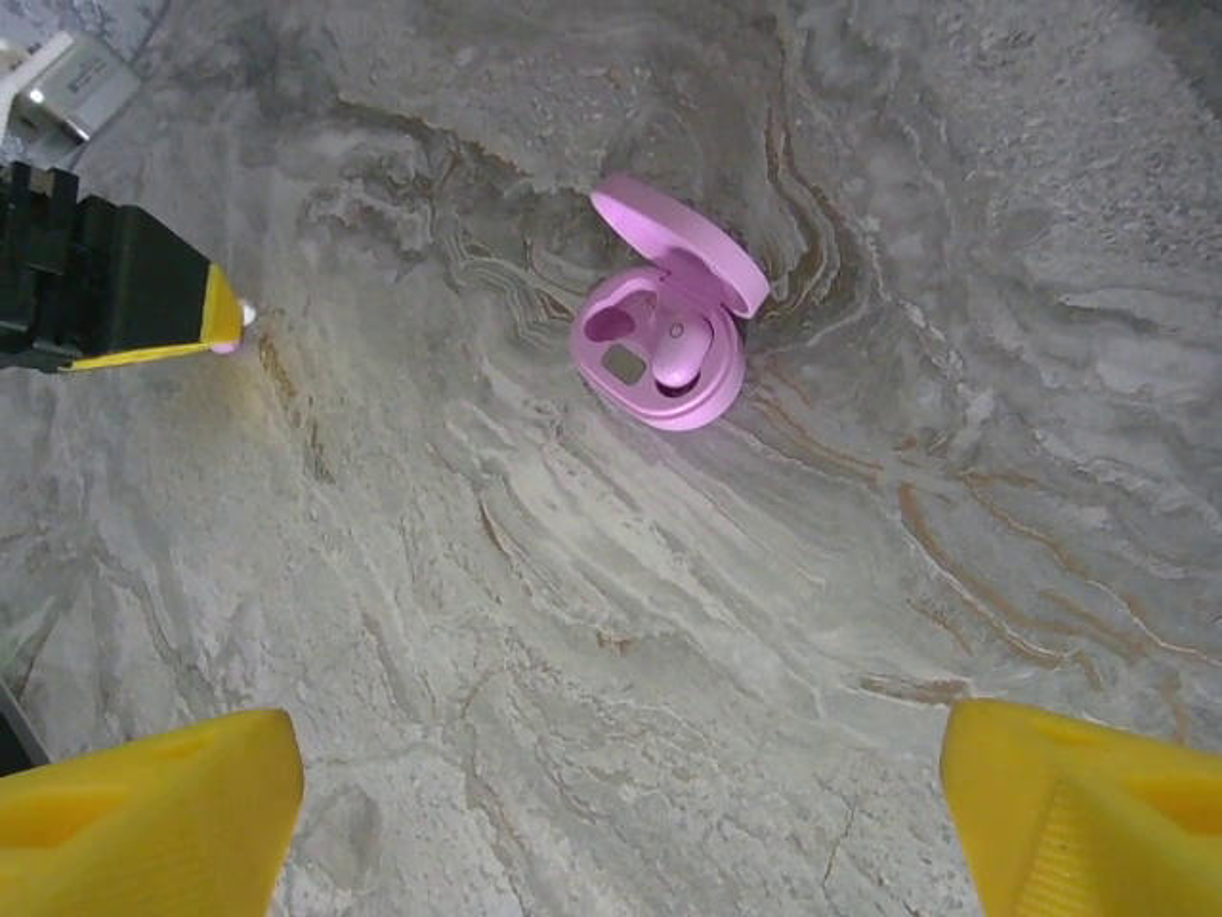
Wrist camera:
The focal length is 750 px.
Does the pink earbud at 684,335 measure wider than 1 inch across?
nope

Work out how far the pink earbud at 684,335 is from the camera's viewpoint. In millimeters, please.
roughly 206 millimeters

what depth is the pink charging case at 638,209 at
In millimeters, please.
roughly 189 millimeters

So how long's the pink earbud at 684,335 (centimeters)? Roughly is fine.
roughly 2 centimeters

